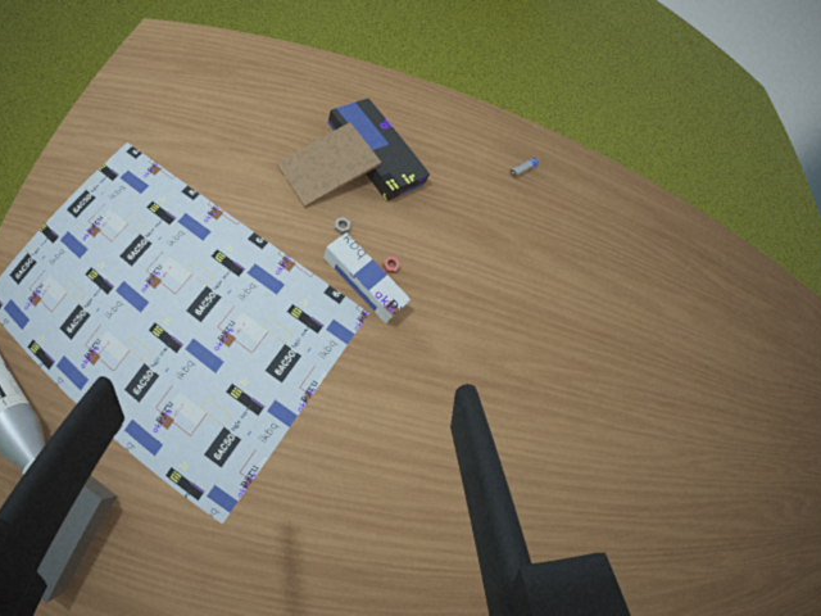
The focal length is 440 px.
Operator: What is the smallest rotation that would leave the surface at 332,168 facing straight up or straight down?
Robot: 15 degrees
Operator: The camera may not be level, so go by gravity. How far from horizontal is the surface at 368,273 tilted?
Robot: 0 degrees
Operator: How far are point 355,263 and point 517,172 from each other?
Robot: 231 mm
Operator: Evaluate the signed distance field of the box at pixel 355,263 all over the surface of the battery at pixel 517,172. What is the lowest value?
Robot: 211 mm
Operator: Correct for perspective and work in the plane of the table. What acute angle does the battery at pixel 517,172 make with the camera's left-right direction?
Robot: 38 degrees
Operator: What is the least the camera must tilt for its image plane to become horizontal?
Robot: 26 degrees
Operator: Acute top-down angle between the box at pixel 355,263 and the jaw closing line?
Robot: 46 degrees
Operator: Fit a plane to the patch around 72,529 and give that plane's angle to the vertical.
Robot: 90 degrees
